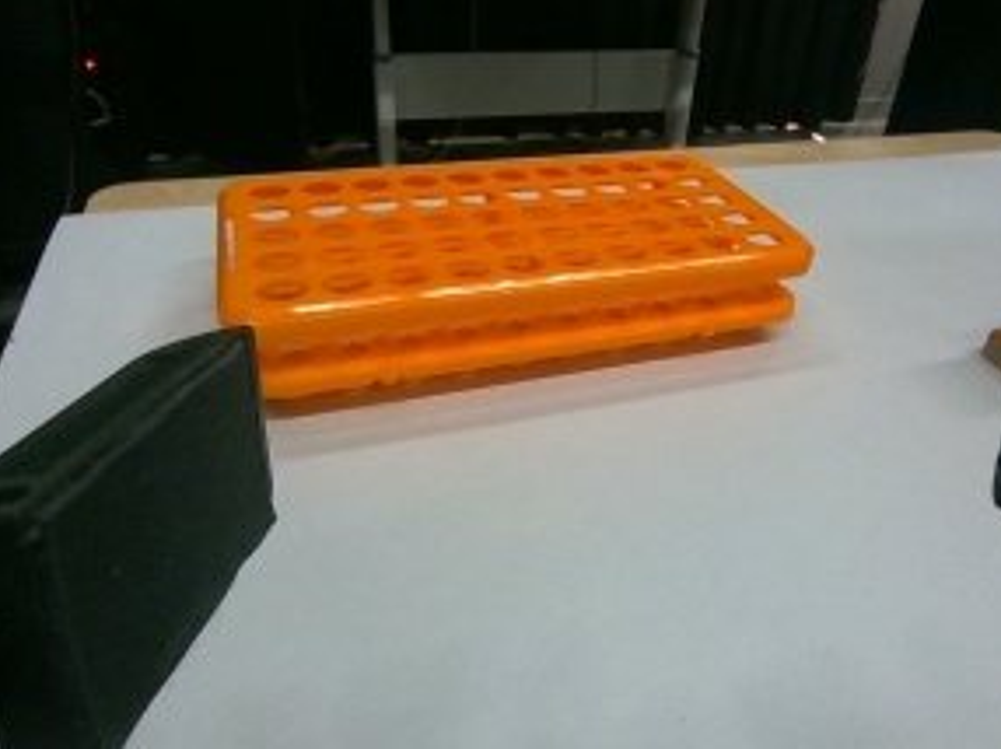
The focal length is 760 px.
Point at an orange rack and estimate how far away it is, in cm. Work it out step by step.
Pixel: (414, 271)
Endpoints: (217, 294), (794, 230)
Apparent span = √((794 − 217)² + (294 − 230)²) = 581 px
Physical span ≈ 24.3 cm
Distance from the camera = focal length × physical span ÷ apparent span = 760 × 24.3 ÷ 581 = 31.8 cm
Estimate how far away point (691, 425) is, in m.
0.298
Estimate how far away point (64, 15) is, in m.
1.214
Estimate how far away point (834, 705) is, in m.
0.202
